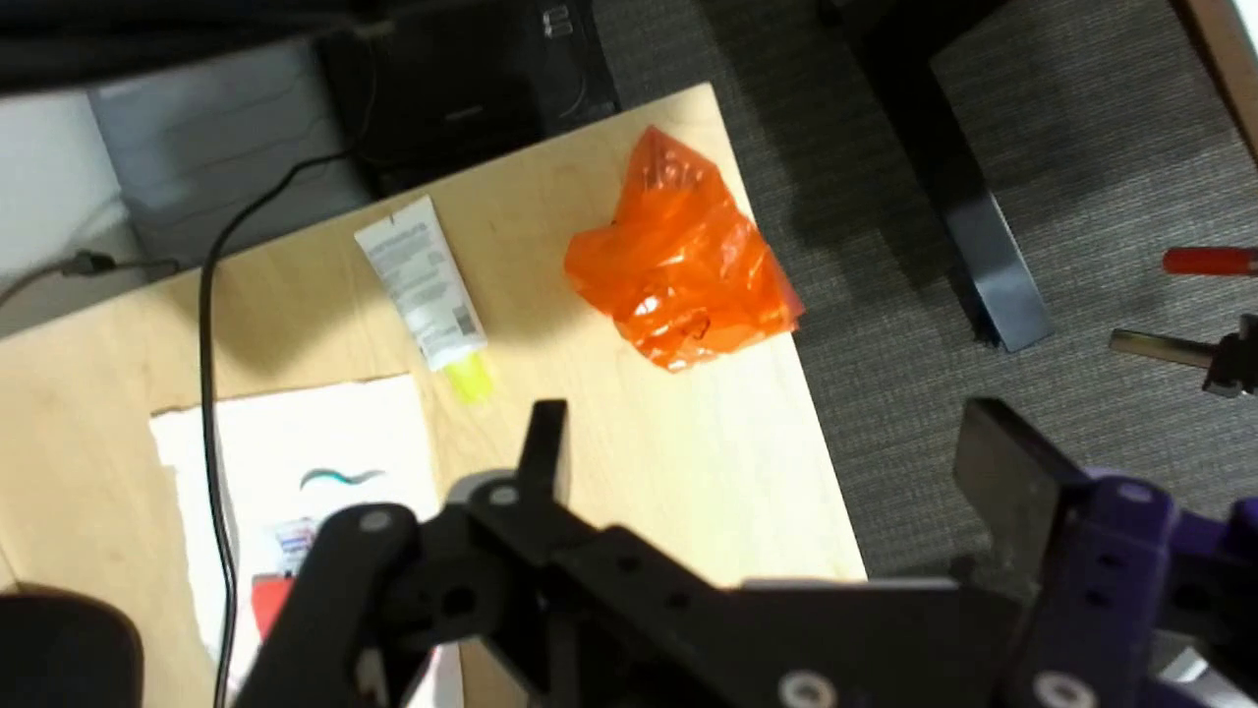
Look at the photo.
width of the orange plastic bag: 0.12 m
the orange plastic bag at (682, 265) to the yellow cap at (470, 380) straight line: 0.15 m
